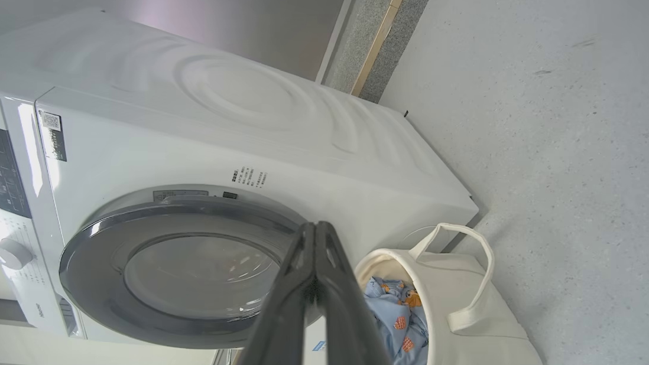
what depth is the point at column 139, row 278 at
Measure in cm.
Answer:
About 54.5 centimeters.
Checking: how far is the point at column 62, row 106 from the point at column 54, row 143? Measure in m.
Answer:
About 0.054 meters.
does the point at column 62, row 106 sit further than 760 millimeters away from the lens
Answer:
Nope.
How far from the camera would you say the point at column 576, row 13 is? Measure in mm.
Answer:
About 485 millimeters.
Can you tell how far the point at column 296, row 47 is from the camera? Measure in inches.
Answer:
About 48.4 inches.
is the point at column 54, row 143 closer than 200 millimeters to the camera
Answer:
Nope.
